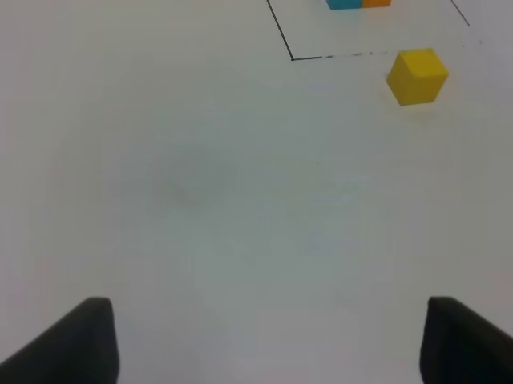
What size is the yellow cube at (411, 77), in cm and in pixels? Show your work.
Actual size ≈ 5.9 cm
Opposite edges: (387, 80), (447, 73)
Size in the image = √((447 − 387)² + (80 − 73)²) = 60 px
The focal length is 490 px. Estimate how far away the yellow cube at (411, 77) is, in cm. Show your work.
Depth = focal length × actual size / size in the image = 490 × 5.9 / 60 = 48.2 cm
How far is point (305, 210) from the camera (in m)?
0.41
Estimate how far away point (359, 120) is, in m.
0.47
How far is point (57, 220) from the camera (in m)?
0.39
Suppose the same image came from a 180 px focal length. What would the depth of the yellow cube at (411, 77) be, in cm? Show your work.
Depth = focal length × actual size / size in the image = 180 × 5.9 / 60 = 17.7 cm
